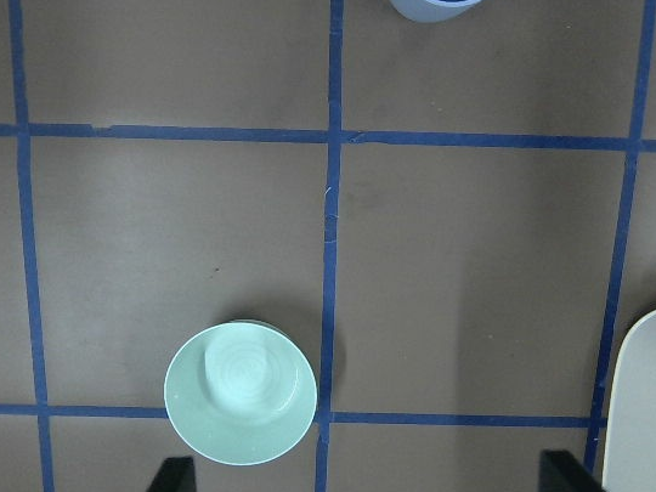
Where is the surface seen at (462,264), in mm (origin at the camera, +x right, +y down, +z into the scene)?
(110, 15, 465)

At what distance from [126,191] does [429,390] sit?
30.1 centimetres

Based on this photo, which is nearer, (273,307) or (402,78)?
(402,78)

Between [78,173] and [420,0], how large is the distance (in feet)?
0.95

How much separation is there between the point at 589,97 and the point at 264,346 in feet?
1.07

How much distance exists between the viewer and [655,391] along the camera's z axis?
0.48m

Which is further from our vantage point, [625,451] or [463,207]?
[625,451]

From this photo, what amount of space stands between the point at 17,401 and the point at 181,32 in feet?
1.12

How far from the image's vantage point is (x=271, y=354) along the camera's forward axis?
1.553ft

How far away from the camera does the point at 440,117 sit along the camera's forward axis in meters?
0.44

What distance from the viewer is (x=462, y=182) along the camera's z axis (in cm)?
45.3

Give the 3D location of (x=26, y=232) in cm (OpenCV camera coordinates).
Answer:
(-24.5, -1.1, 45.6)

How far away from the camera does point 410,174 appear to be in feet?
1.48

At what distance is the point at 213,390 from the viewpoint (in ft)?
1.57

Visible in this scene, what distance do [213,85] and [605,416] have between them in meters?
0.43

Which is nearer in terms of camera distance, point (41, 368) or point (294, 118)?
point (294, 118)

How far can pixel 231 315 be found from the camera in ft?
1.54

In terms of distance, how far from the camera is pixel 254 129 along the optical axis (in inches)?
17.48

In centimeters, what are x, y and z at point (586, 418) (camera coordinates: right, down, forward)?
(22.5, 15.0, 49.0)

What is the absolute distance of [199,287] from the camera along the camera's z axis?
0.47 m

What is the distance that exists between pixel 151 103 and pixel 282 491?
1.144 feet
